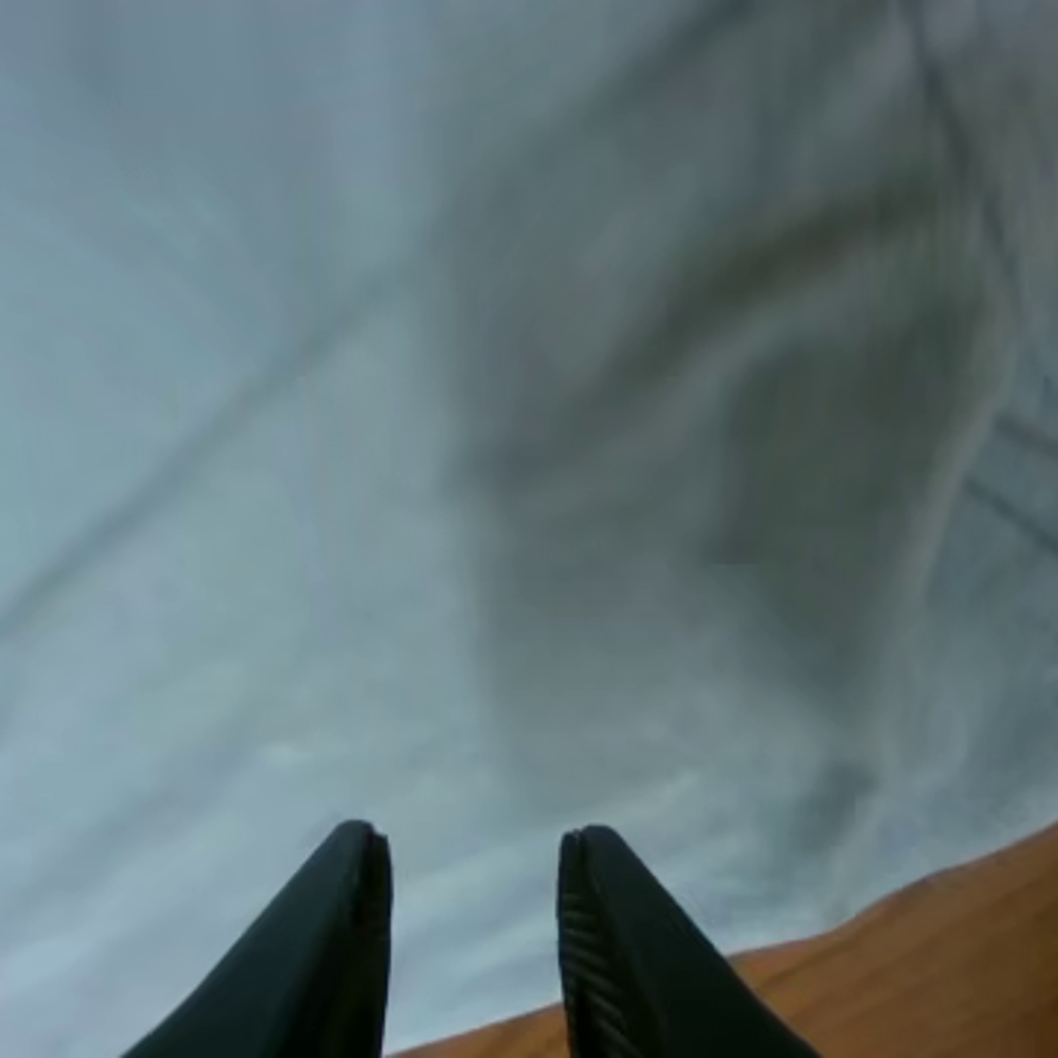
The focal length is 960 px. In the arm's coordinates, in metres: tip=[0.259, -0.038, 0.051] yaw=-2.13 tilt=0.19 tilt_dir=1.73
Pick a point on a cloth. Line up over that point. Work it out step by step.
Cloth: at (489, 424)
Spot straight below the gripper: (531, 543)
Gap right in the picture ≈ -0.007 m
Gap up in the picture ≈ 0.019 m
Picture right, in the arm's axes = (cos(yaw), sin(yaw)) = (cos(-2.13), sin(-2.13)) = (-0.531, -0.848)
Picture up, in the arm's axes = (-sin(yaw), cos(yaw)) = (0.848, -0.531)
Move = gap right × picture right + gap up × picture up = -0.007 × (-0.531, -0.848) + 0.019 × (0.848, -0.531) = (0.020, -0.004) m
New position = tip + move = (0.259, -0.038) + (0.020, -0.004) = (0.279, -0.042) m
Distance to move = √(0.020² + (-0.004)²) = 0.02040 m
Lined up before the move (within 0.02 m)? 0.02040 ≥ 0.02, so no
